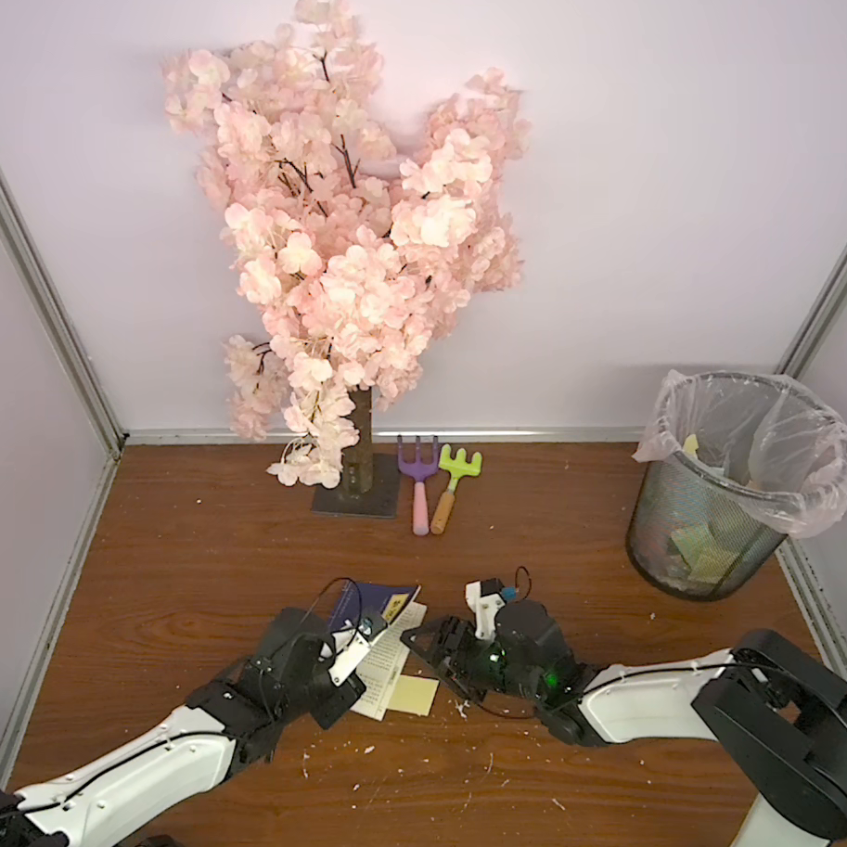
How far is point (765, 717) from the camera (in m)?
0.486
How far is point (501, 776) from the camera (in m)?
0.852
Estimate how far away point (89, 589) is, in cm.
105.9
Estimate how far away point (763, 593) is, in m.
1.016
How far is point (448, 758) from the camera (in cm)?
87.0
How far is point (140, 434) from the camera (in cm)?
129.6
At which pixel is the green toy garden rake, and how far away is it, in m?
(455, 468), 1.187 m
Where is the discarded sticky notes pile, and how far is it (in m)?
(709, 561), 0.917 m
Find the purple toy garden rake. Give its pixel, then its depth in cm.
(418, 469), 118.5 cm
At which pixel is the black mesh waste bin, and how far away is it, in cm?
(690, 533), 94.1 cm
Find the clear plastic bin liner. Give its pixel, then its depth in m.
(772, 446), 0.949 m
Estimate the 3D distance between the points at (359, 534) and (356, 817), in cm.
43.5
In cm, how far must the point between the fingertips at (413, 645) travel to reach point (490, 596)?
12.4
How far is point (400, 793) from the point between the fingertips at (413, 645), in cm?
18.2
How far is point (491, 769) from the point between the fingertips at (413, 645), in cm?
18.3
